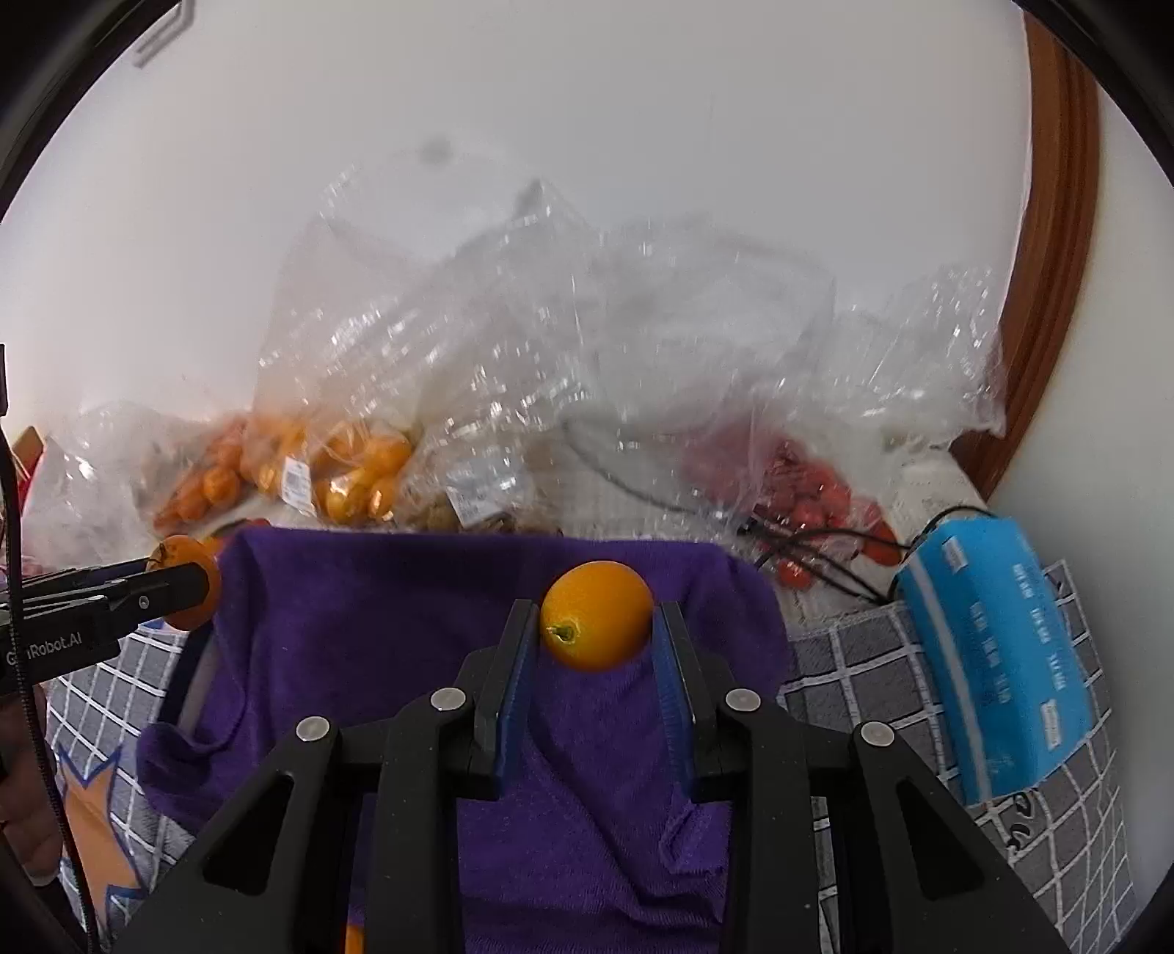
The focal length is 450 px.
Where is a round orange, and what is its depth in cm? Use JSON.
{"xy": [596, 610], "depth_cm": 11.2}
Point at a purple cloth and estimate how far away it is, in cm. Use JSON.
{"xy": [593, 856], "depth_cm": 15.0}
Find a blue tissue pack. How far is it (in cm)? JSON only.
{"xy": [980, 597], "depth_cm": 16.0}
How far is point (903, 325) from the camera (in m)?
0.24
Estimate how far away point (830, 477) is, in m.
0.27
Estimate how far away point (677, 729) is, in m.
0.07
